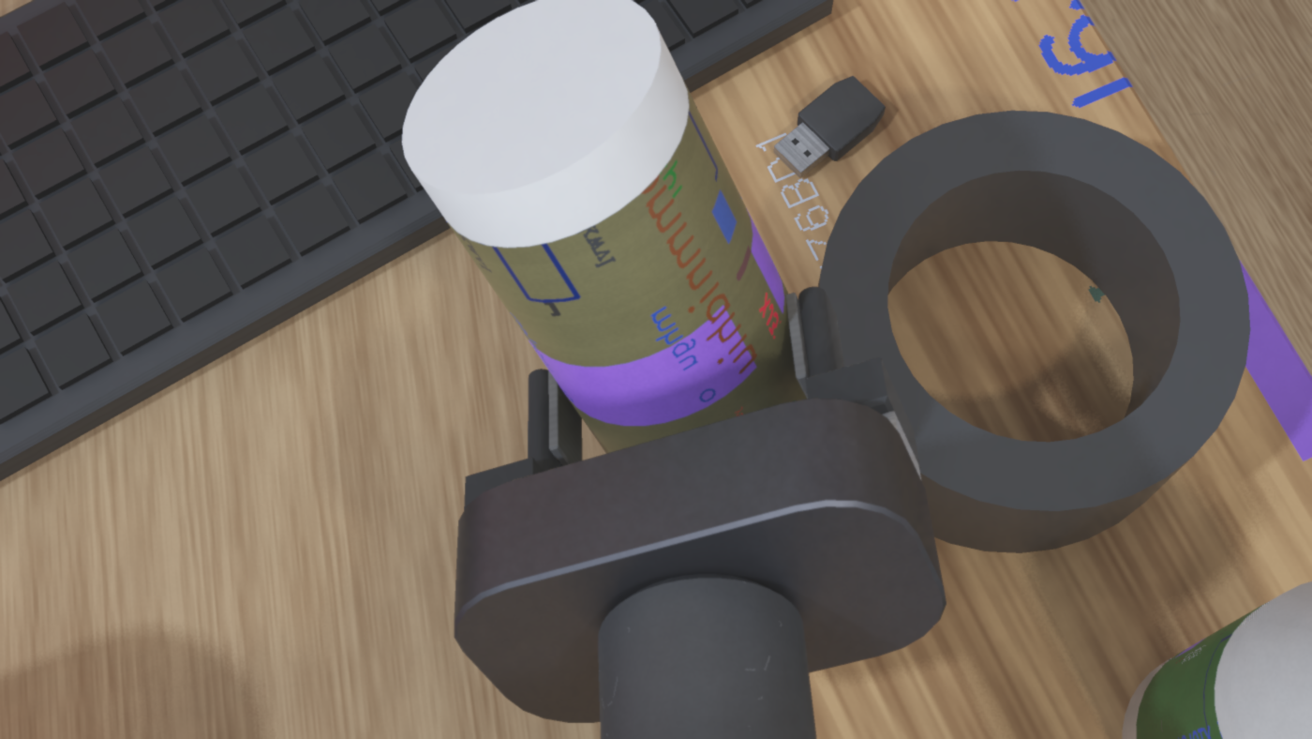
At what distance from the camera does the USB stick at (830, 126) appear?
19.6 inches, roughly.
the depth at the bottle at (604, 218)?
Approximately 12.4 inches.
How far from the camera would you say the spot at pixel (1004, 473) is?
It's 16.5 inches away.
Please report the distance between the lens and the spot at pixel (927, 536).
Estimated at 12.9 inches.
